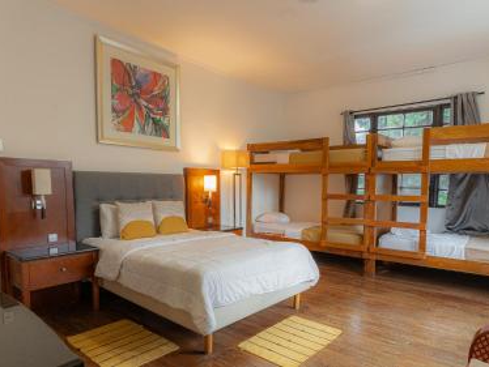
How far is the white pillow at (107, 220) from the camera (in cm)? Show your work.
Edge pixels: (107, 203), (110, 238)
Physical span ≈ 37.1 cm
Span in pixels = √((110 − 107)² + (238 − 203)²) = 35 px
Focal length ≈ 300 px
Distance from the camera = focal length × physical span ÷ span in pixels = 300 × 37.1 ÷ 35 = 318.0 cm
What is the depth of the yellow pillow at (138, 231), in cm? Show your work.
Edge pixels: (120, 232), (155, 228)
Physical span ≈ 36.9 cm
Span in pixels = √((155 − 120)² + (232 − 228)²) = 35 px
Distance from the camera = focal length × physical span ÷ span in pixels = 300 × 36.9 ÷ 35 = 316.3 cm
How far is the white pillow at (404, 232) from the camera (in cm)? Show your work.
Edge pixels: (390, 231), (419, 233)
Physical span ≈ 38.5 cm
Span in pixels = √((419 − 390)² + (233 − 231)²) = 29 px
Distance from the camera = focal length × physical span ÷ span in pixels = 300 × 38.5 ÷ 29 = 398.3 cm
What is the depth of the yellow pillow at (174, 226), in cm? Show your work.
Edge pixels: (157, 226), (186, 223)
Physical span ≈ 33.6 cm
Span in pixels = √((186 − 157)² + (226 − 223)²) = 29 px
Distance from the camera = focal length × physical span ÷ span in pixels = 300 × 33.6 ÷ 29 = 347.6 cm
